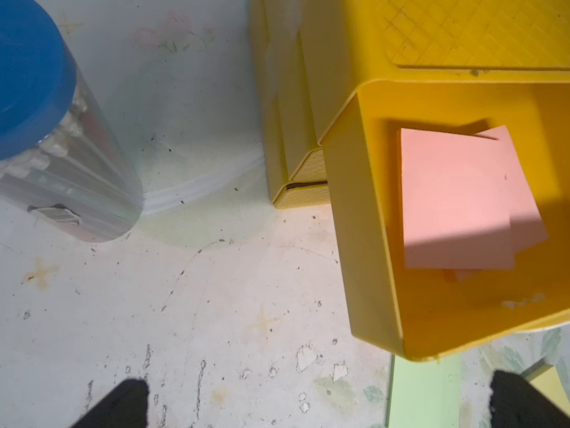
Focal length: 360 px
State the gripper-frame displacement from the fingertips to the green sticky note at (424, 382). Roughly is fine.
Right 0.10m / down 0.24m / forward 0.17m
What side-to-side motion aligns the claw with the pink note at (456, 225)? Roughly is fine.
Right 0.08m
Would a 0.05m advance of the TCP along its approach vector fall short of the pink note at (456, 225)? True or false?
True
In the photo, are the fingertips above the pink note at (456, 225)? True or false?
False
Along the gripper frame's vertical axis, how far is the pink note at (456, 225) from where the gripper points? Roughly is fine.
Down 0.03m
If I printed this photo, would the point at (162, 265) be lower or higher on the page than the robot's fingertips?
Higher
